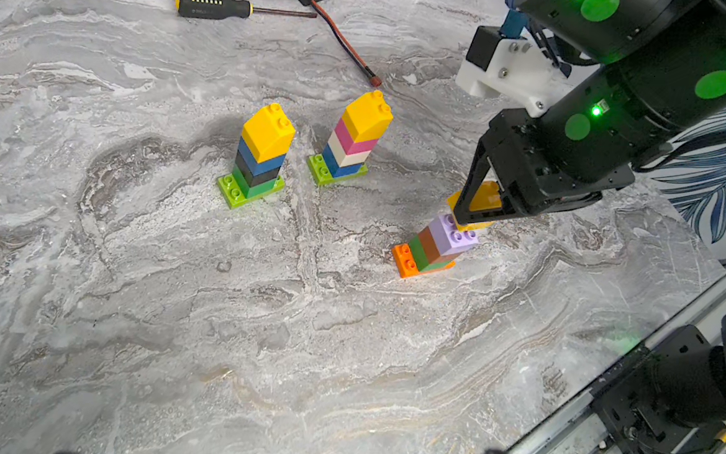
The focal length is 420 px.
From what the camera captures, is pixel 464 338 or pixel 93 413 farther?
pixel 464 338

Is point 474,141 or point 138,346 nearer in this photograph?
point 138,346

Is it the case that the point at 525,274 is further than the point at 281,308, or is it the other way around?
the point at 525,274

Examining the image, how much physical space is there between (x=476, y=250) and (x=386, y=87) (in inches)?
9.10

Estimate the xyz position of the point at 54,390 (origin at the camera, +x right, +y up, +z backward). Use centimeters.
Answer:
(-23.1, -11.5, -27.0)

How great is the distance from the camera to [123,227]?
34.5cm

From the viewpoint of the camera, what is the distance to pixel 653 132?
0.917 ft

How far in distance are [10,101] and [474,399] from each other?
523mm

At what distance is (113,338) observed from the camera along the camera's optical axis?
11.94 inches

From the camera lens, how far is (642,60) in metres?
0.26

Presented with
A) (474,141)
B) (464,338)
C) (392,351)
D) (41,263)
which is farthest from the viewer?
(474,141)

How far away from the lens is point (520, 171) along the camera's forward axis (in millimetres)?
321

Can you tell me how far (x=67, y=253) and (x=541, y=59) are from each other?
0.41 metres

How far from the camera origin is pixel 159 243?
1.159 feet

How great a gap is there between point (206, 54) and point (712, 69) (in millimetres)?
440

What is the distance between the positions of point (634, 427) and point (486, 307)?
173 mm

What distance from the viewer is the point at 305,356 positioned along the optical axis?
1.197ft

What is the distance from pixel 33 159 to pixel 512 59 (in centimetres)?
41.7

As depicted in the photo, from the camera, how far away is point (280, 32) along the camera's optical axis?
0.54 m

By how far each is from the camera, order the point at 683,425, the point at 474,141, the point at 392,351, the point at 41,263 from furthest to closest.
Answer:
the point at 474,141
the point at 683,425
the point at 392,351
the point at 41,263

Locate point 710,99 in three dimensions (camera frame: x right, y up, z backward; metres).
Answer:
(0.173, 0.060, -0.254)

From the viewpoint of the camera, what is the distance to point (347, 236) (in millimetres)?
441

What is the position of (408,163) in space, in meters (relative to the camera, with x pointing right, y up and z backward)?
(0.049, 0.071, -0.524)
